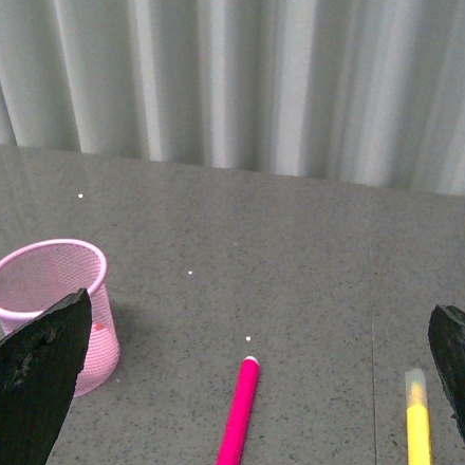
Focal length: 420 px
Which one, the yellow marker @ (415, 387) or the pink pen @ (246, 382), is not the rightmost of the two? The pink pen
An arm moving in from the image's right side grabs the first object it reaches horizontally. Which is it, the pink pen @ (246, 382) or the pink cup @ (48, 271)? The pink pen
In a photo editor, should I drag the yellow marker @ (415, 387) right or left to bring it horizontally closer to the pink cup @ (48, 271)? Left
